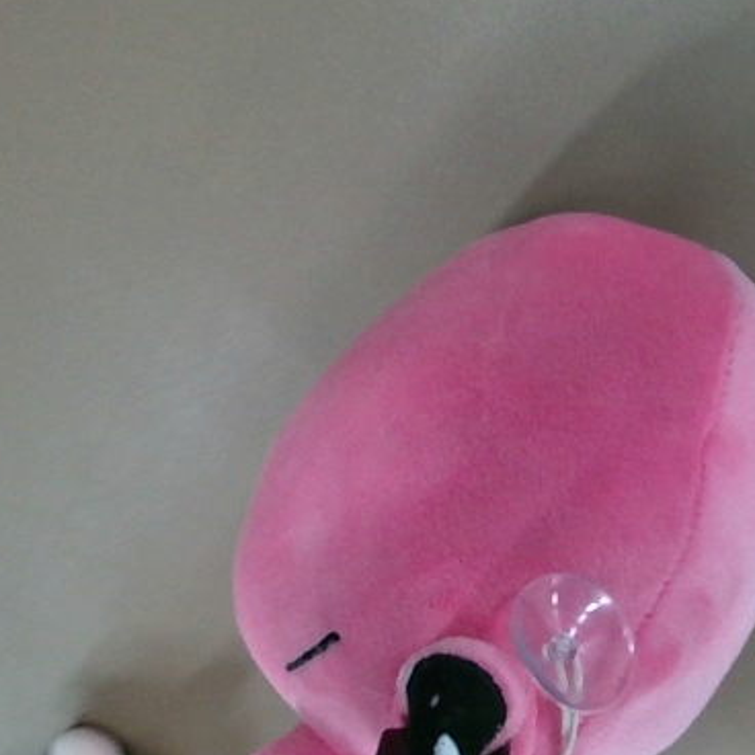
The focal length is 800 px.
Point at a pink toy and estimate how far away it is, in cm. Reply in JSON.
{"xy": [581, 403], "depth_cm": 16.9}
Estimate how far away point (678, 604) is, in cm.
16.3
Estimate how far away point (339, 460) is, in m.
0.18
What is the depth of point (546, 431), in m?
0.17
